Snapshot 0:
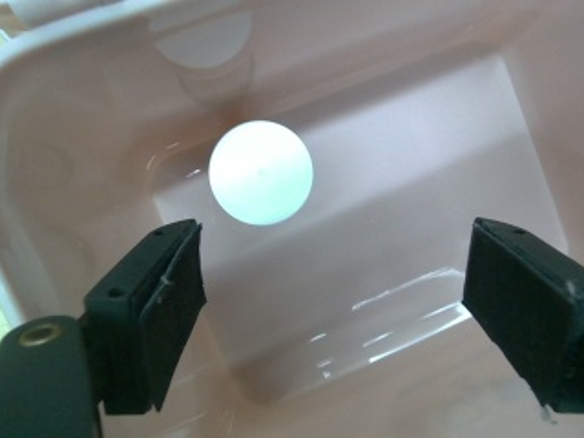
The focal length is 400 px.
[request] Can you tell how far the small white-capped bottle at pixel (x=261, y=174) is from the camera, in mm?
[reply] 152
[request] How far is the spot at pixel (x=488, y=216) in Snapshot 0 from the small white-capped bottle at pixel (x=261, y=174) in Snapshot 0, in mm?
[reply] 142
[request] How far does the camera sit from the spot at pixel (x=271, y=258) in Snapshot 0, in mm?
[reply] 210
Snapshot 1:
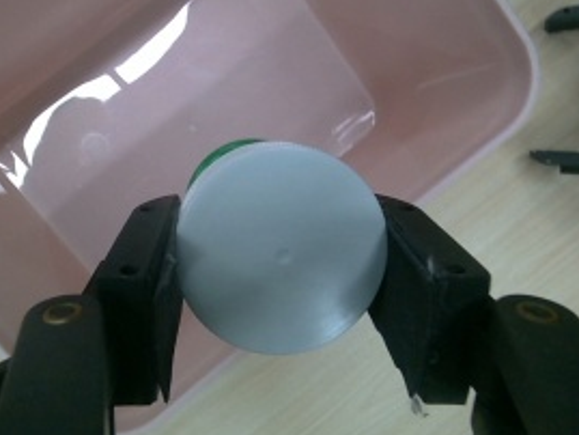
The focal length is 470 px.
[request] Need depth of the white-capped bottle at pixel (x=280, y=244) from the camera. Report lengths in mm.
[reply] 89
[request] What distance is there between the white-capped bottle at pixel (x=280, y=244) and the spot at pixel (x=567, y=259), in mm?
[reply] 336
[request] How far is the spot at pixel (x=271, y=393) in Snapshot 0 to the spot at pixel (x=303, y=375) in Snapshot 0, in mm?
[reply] 20
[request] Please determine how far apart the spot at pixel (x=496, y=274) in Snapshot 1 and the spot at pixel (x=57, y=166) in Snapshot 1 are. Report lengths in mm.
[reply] 299
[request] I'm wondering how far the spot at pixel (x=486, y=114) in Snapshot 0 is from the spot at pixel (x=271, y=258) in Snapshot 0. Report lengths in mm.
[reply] 143
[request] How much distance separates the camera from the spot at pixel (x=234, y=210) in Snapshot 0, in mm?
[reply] 153
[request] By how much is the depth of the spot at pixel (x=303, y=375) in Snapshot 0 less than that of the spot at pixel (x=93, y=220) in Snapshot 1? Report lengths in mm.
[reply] 51
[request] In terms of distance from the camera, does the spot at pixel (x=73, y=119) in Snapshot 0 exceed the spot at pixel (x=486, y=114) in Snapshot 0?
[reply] nope
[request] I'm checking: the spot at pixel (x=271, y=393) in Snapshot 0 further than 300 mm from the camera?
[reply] nope
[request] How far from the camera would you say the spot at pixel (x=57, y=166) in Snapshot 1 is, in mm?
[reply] 257
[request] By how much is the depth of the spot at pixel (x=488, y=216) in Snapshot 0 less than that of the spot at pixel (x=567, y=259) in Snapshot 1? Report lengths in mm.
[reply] 137
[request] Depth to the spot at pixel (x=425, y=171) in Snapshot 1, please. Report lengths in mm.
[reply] 203
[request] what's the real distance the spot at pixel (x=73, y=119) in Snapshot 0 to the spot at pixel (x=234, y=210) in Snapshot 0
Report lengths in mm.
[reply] 62
